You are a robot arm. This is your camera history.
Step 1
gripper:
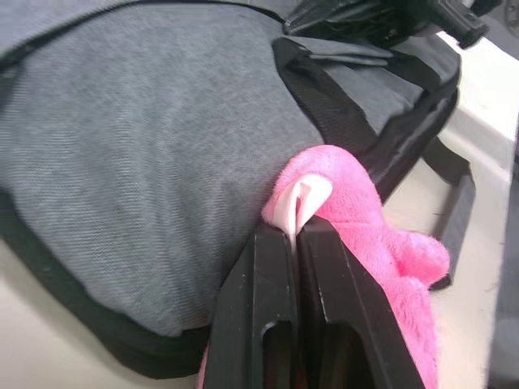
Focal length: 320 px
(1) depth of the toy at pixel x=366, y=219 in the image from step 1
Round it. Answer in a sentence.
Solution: The distance between the lens and the toy at pixel x=366, y=219 in the image from step 1 is 10 cm.
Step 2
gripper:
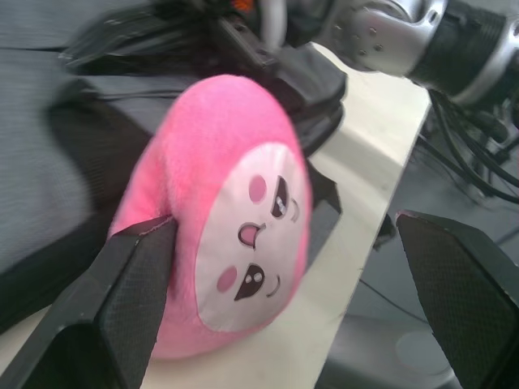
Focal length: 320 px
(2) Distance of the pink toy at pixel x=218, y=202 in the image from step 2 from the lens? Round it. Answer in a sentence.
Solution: The photo places the pink toy at pixel x=218, y=202 in the image from step 2 at a depth of 10 cm.
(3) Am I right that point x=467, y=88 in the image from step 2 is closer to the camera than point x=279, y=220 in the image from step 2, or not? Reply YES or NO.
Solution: NO.
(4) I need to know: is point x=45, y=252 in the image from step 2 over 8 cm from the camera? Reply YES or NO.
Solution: YES.
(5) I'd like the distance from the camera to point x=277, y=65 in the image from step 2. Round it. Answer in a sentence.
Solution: The camera sees point x=277, y=65 in the image from step 2 at a depth of 17 cm.
